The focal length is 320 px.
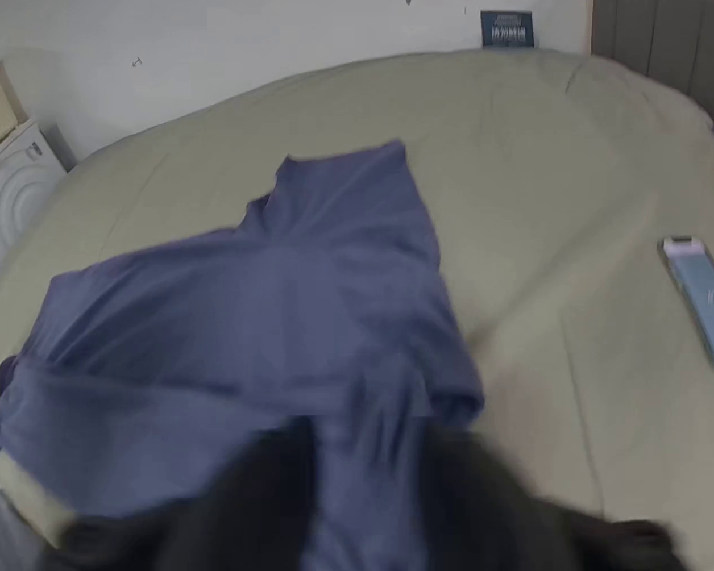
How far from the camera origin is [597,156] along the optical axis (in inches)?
12.70

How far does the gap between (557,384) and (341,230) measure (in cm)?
22.3

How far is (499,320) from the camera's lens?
23.4cm

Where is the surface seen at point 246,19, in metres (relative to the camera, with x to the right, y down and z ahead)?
(-0.364, -0.845, 0.762)

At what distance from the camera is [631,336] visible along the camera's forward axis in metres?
0.195

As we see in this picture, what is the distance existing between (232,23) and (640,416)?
4.186ft

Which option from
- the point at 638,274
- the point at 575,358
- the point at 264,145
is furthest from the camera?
the point at 264,145

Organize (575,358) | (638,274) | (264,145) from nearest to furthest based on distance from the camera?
1. (575,358)
2. (638,274)
3. (264,145)

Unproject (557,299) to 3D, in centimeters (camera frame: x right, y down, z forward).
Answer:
(16.4, 1.2, 23.1)

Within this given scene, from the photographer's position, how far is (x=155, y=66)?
85.3 cm

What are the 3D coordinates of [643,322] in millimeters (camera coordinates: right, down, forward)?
(238, 32, 198)

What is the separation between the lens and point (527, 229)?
0.280 meters

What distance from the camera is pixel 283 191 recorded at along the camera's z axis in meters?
0.358

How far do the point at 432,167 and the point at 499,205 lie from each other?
10.2 centimetres

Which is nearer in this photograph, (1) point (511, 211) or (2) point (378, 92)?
(1) point (511, 211)

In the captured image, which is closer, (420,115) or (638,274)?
(638,274)

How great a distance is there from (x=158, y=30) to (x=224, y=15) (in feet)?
0.880

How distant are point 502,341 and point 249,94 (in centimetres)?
96.3

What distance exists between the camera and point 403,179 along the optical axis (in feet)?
1.119

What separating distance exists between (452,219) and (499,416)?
0.635 feet

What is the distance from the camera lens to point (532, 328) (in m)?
0.223

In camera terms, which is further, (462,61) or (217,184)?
(462,61)

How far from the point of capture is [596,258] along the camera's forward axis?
0.797 feet
